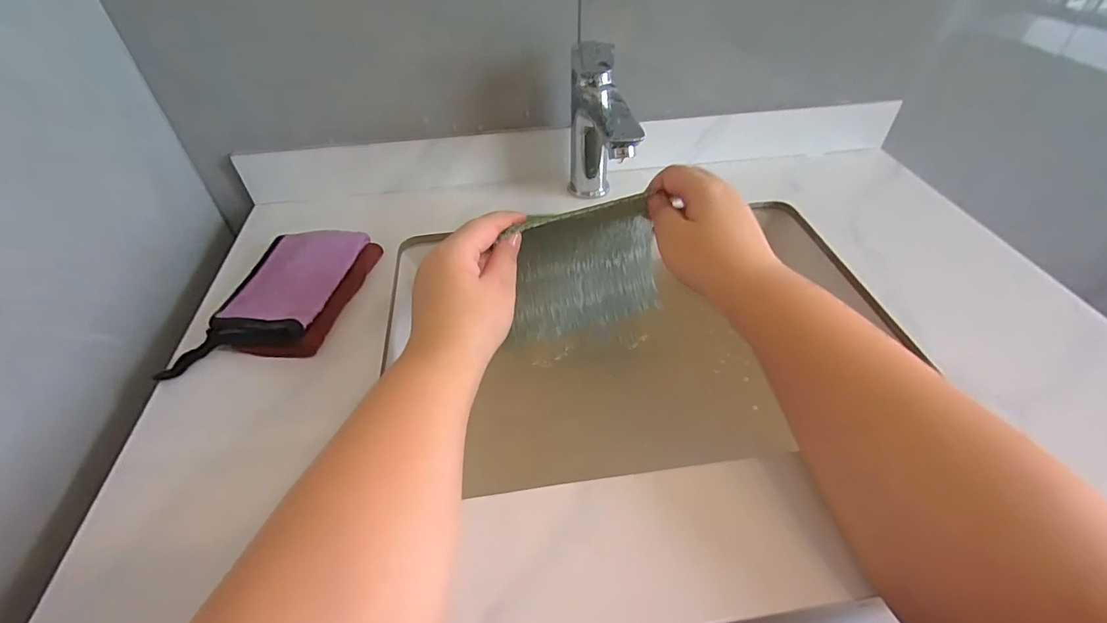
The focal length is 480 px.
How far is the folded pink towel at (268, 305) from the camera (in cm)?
44.1
